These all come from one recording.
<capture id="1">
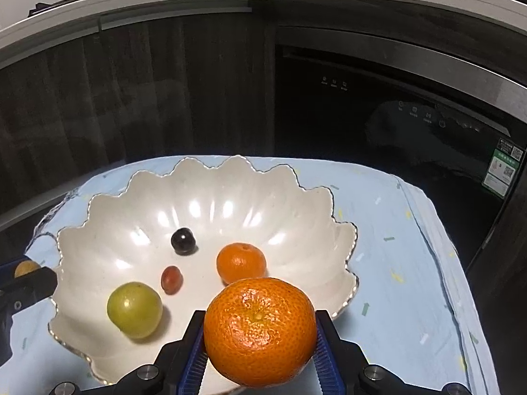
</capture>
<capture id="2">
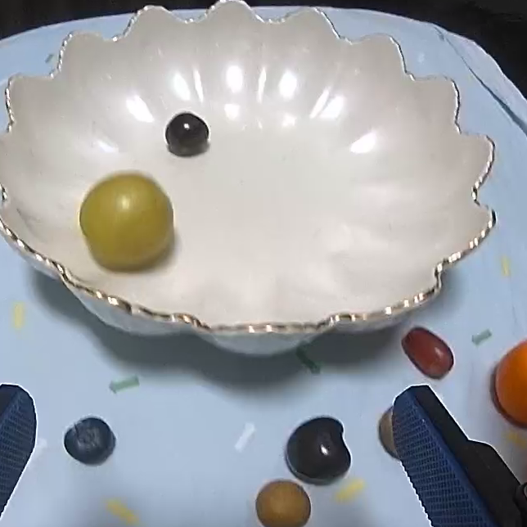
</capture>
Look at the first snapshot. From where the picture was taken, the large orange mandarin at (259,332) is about 9.1 cm away.
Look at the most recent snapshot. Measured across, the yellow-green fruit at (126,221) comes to 4.8 cm.
